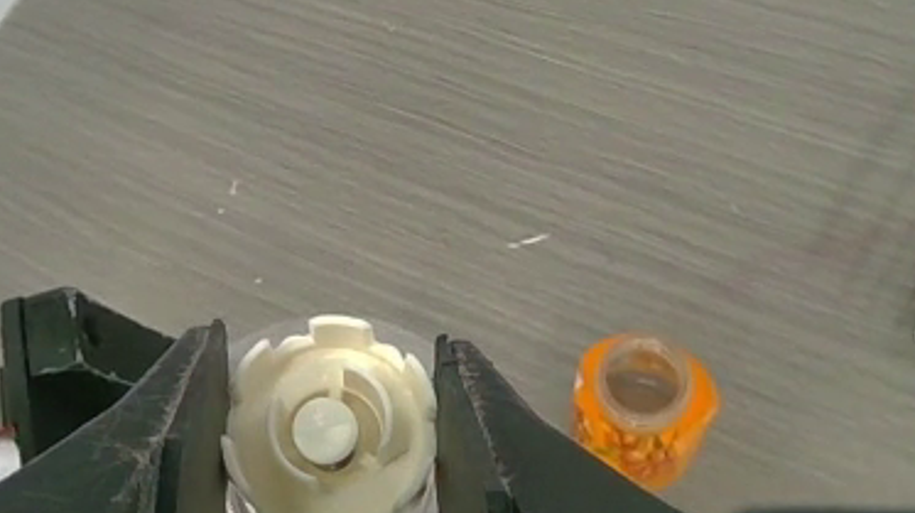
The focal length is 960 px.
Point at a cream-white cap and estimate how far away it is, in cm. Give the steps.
Position in the image: (329, 433)
Edge pixels: (250, 350), (405, 504)
Size in pixels = √((405 - 250)² + (504 - 350)²) = 218 px
Physical size ≈ 3.1 cm
Depth = focal length · physical size / size in pixels = 960 · 3.1 / 218 = 13.7 cm
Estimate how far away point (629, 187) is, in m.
0.542
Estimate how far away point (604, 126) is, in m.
0.560
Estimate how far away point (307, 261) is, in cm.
57.2
